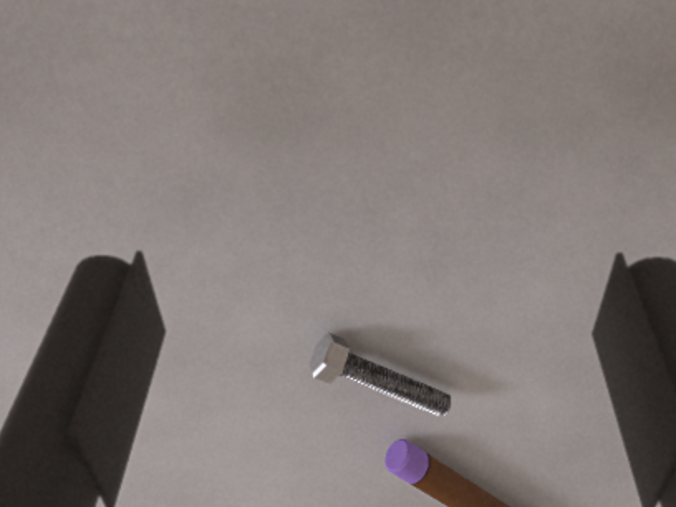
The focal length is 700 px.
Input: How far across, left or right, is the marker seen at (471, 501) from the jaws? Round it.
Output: 4 centimeters to the right
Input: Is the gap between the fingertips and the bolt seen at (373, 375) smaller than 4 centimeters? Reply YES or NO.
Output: NO
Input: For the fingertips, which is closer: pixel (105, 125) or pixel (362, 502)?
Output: pixel (105, 125)
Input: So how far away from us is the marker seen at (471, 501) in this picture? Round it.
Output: about 26 centimeters
